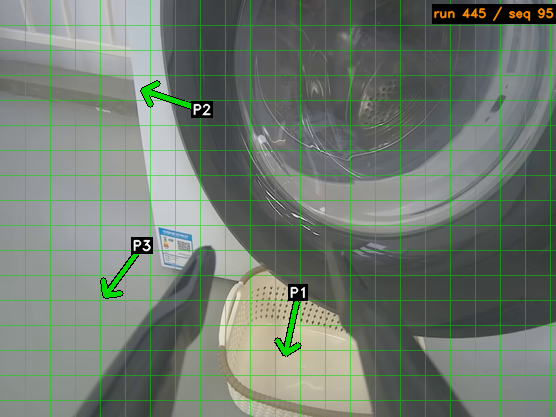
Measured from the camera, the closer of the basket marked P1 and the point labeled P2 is the point labeled P2.
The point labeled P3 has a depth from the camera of 55.1 cm.
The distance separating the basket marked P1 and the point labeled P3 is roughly 36.2 cm.
